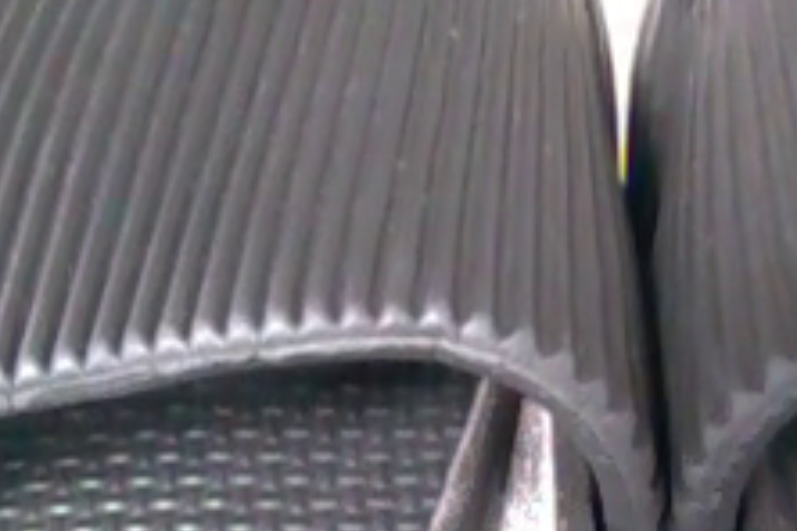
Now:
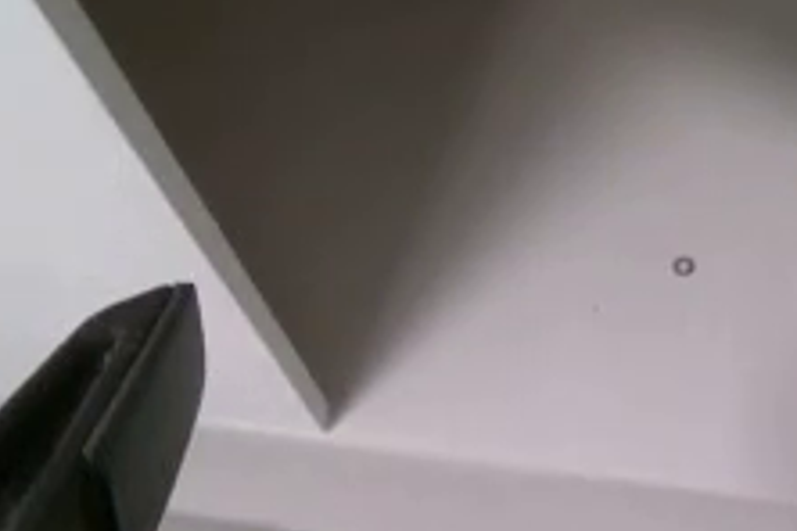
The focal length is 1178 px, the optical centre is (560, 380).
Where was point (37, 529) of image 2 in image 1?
on the gripper
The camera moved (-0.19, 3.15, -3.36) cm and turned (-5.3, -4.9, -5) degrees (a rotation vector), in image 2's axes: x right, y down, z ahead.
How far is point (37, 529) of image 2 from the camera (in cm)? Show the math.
Same point in image 1: it moves with the camera, so can't triangulate
Depth by eye ~ 8.8 cm
